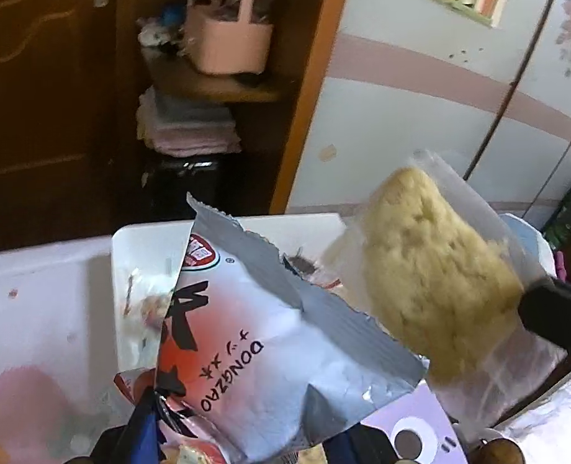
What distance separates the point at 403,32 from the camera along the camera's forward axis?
81.4 centimetres

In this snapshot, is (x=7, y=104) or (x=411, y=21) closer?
(x=411, y=21)

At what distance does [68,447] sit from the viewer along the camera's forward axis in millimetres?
286

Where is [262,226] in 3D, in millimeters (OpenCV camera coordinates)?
(-28, -7, 471)

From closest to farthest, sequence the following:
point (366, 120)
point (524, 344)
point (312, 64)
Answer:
point (524, 344), point (312, 64), point (366, 120)

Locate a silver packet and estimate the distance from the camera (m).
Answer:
(278, 350), 0.092 m

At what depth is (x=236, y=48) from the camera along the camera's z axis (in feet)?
2.820

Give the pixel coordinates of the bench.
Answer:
(4, 313)

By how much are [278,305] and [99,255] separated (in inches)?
17.53

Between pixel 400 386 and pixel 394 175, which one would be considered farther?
pixel 394 175

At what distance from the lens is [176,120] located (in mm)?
1122

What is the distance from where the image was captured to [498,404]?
0.389 ft

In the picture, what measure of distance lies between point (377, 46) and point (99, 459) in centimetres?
94.4

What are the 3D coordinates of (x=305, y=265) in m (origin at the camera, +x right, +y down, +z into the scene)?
(0.027, 0.044, 0.510)

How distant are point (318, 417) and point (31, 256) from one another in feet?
1.644

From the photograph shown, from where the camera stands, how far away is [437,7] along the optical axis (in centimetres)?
78.1

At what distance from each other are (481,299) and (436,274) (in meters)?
0.019

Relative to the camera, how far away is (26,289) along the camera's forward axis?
40.2 centimetres

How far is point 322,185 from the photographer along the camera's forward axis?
1.101 m
